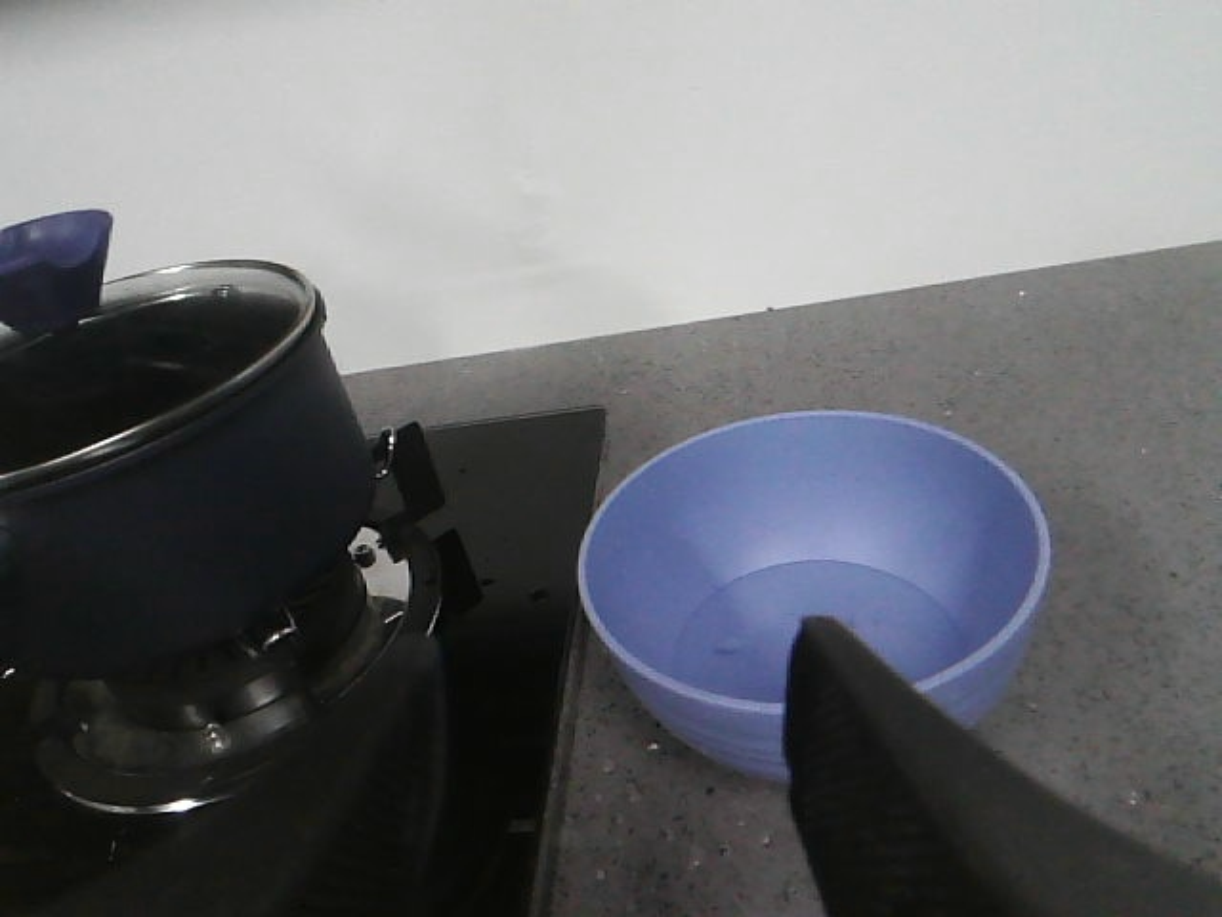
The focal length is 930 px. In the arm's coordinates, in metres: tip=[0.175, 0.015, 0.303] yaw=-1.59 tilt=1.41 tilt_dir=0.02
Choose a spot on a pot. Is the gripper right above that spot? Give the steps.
Pot: pixel (188, 463)
Going straight down, the gripper lands: below the image
Error right in the image ≈ -0.147 m
Error up in the image ≈ 0.172 m
Image right, in the arm's axes = (cos(yaw), sin(yaw)) = (cos(-1.59), sin(-1.59)) = (-0.019, -1.000)
Image up, in the arm's axes = (-sin(yaw), cos(yaw)) = (1.000, -0.019)
Move = error right × image right + error up × image up = -0.147 × (-0.019, -1.000) + 0.172 × (1.000, -0.019) = (0.175, 0.144) m
Goal = tip + move = (0.175, 0.015) + (0.175, 0.144) = (0.350, 0.159) m
Distance to move = √(0.175² + 0.144²) = 0.227 m
Lined up (within 0.02 m)? 0.227 ≥ 0.02, so no
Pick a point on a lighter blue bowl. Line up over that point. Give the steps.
Lighter blue bowl: pixel (881, 524)
Going straight down, the gripper lands: below the image
Error right in the image ≈ 0.076 m
Error up in the image ≈ 0.214 m
Image right, in the arm's axes = (cos(yaw), sin(yaw)) = (cos(-1.59), sin(-1.59)) = (-0.019, -1.000)
Image up, in the arm's axes = (-sin(yaw), cos(yaw)) = (1.000, -0.019)
Move = error right × image right + error up × image up = 0.076 × (-0.019, -1.000) + 0.214 × (1.000, -0.019) = (0.213, -0.080) m
Goal = tip + move = (0.175, 0.015) + (0.213, -0.080) = (0.388, -0.065) m
Distance to move = √(0.213² + (-0.080)²) = 0.228 m
Lined up before the move (within 0.02 m)? 0.228 ≥ 0.02, so no
